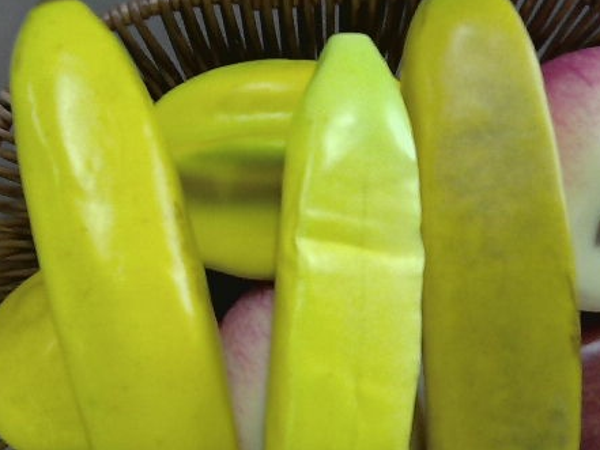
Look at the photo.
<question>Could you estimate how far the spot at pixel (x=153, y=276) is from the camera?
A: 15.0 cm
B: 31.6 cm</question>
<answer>A: 15.0 cm</answer>
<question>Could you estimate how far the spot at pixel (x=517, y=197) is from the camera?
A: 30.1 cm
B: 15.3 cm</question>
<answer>B: 15.3 cm</answer>
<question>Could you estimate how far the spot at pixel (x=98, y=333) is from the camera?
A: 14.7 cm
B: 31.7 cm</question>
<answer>A: 14.7 cm</answer>
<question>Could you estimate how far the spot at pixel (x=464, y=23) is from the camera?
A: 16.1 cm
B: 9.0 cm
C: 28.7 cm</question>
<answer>A: 16.1 cm</answer>
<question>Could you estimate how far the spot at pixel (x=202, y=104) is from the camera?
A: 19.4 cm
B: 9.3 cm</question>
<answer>A: 19.4 cm</answer>
